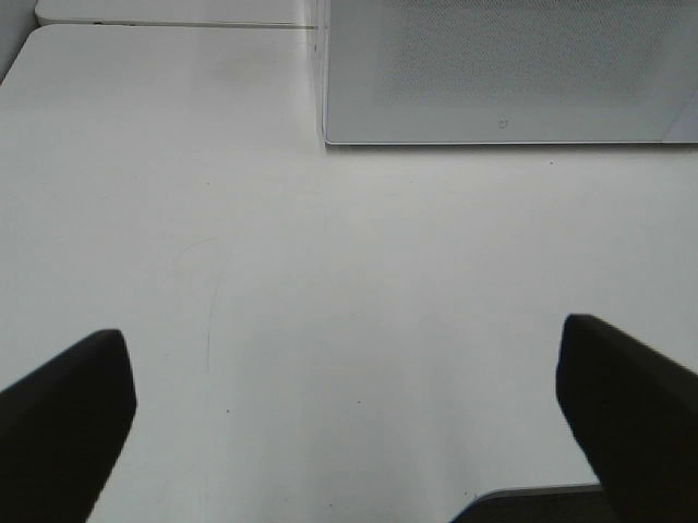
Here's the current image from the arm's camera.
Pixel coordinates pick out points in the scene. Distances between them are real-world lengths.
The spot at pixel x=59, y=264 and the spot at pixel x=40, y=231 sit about 4.5 cm from each other.
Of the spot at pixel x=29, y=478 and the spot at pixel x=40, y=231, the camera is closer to the spot at pixel x=29, y=478.
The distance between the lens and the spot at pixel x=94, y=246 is 46.7 cm.
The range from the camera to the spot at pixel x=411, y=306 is 44.2 cm.
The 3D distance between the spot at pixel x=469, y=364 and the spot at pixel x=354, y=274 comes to 11.9 cm.
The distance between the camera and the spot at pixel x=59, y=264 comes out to 45.3 cm.
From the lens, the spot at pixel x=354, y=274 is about 46.1 cm away.
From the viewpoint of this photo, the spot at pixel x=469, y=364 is 41.0 cm away.
